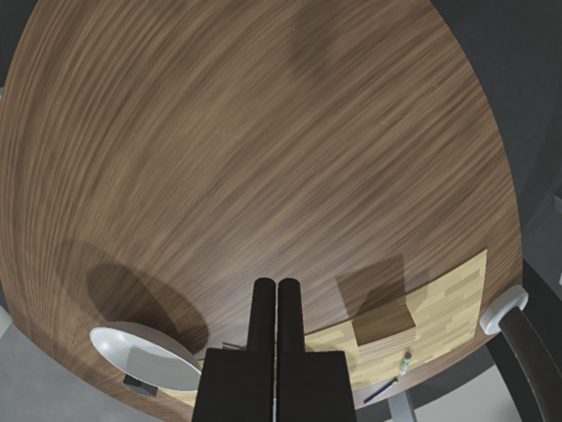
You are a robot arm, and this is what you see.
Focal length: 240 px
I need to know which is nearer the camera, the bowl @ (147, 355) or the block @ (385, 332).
The block is the nearer one.
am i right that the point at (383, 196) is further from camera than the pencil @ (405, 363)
No
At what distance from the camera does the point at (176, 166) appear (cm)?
Estimated at 14.8 cm.
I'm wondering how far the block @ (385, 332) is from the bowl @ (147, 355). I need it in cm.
Somewhere around 30.8 cm.
